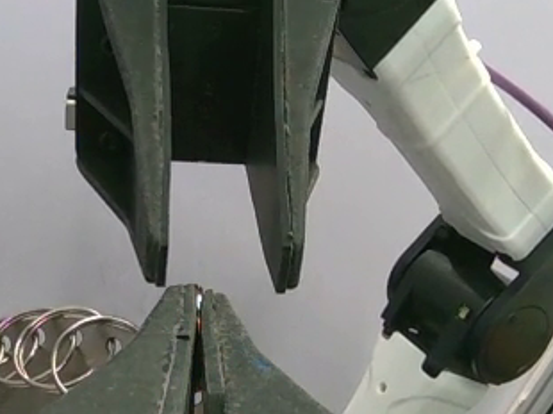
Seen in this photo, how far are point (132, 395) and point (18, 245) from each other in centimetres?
69.4

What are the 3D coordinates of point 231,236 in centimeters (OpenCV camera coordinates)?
(-5.0, 3.2, 75.1)

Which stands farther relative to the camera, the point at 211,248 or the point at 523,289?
the point at 211,248

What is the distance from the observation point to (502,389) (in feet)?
2.74

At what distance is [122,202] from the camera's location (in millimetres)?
193

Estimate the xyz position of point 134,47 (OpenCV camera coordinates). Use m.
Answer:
(-0.035, -0.039, 0.171)

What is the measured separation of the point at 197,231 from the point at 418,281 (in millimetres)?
326

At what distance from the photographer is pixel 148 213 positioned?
158 millimetres

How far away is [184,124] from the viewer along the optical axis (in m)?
0.22

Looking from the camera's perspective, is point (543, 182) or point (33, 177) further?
point (33, 177)

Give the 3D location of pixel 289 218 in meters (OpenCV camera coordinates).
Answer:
(0.003, 0.003, 0.162)

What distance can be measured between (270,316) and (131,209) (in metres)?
0.60

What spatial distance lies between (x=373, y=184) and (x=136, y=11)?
59.8 centimetres

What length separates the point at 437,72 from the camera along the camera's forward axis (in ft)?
1.18

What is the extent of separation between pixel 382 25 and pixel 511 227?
16.9 cm

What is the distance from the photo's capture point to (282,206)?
162mm

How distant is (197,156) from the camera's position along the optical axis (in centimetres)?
22.8

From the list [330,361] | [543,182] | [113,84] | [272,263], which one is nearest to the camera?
[272,263]

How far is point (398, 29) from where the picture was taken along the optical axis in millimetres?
331

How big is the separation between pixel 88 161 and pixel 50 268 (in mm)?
569

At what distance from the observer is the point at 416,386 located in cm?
46.8

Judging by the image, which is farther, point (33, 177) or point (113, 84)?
point (33, 177)

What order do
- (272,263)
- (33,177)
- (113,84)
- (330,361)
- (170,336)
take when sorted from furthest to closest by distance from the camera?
(330,361)
(33,177)
(113,84)
(272,263)
(170,336)
